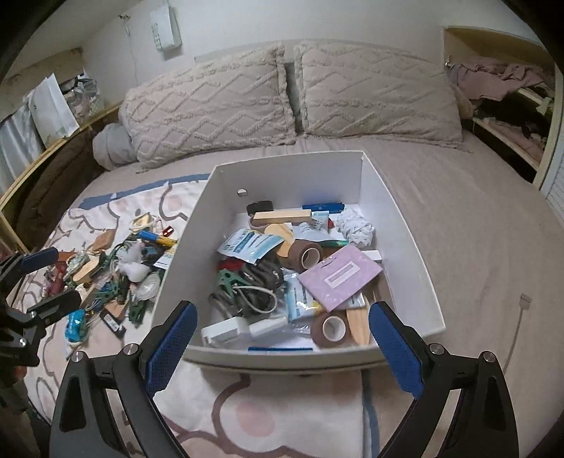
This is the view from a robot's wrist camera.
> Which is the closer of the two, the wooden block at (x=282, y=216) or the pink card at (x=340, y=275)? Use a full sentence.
Between the wooden block at (x=282, y=216) and the pink card at (x=340, y=275), the one closer to the camera is the pink card.
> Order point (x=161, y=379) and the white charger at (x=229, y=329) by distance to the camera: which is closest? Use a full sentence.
Of point (x=161, y=379) and the white charger at (x=229, y=329), the lower depth value goes to point (x=161, y=379).
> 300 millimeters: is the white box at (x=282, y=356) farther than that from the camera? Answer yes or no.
no
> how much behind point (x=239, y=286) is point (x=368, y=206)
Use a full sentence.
The distance from the camera to point (x=368, y=206) exceeds that to point (x=239, y=286) by 89 millimeters.
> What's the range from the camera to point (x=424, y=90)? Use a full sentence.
The distance from the camera to point (x=424, y=90) is 538 millimeters.
